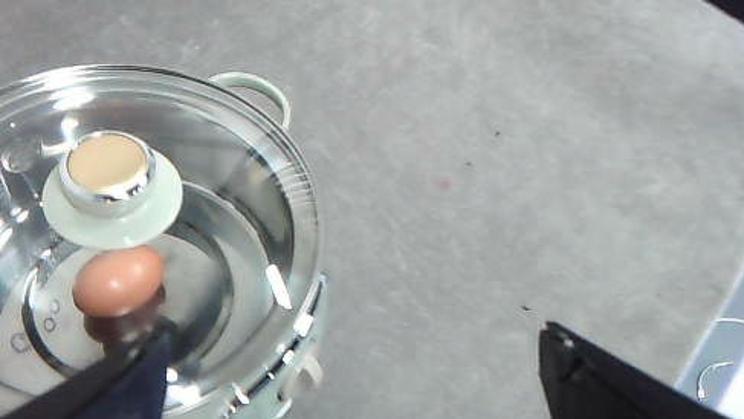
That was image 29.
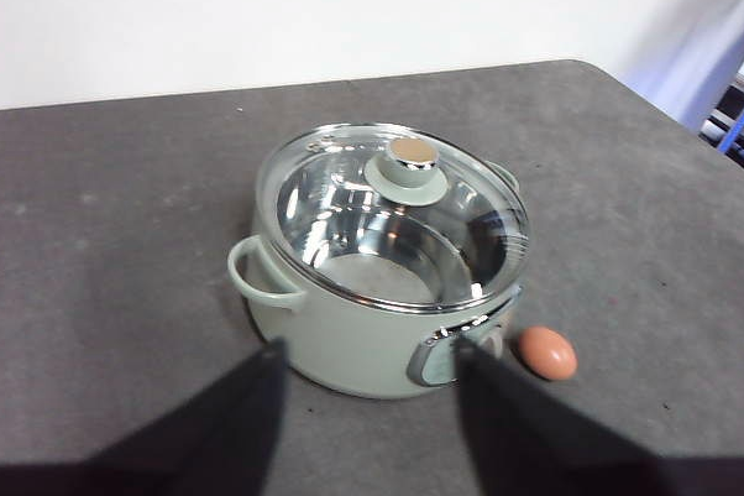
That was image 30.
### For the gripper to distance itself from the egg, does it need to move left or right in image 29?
Right

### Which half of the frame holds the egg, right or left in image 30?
Right

